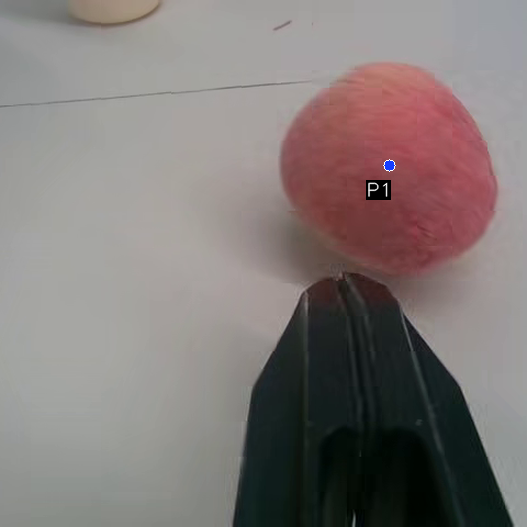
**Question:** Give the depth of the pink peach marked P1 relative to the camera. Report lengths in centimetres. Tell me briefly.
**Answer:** The pink peach marked P1 is at a depth of 11.4 centimetres.

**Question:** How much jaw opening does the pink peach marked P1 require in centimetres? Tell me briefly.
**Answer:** The physical width of the pink peach marked P1 comes out to 5.6 centimetres.

